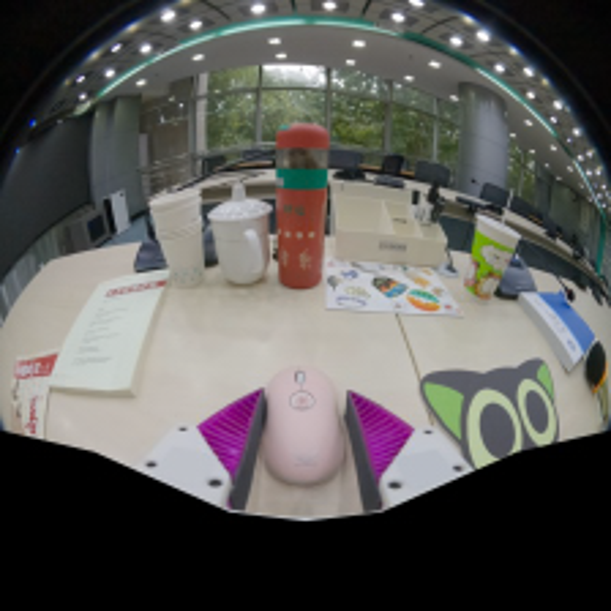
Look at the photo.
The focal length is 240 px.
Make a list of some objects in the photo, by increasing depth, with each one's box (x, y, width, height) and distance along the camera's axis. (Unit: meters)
- pink computer mouse: [262, 368, 82, 118]; 0.131 m
- red water bottle: [275, 123, 55, 166]; 0.231 m
- green paper cup: [464, 215, 57, 88]; 0.261 m
- white lidded mug: [207, 183, 66, 101]; 0.276 m
- white paper cup: [158, 229, 47, 60]; 0.309 m
- sticker sheet: [325, 259, 139, 57]; 0.349 m
- beige desk organizer: [333, 183, 114, 84]; 0.428 m

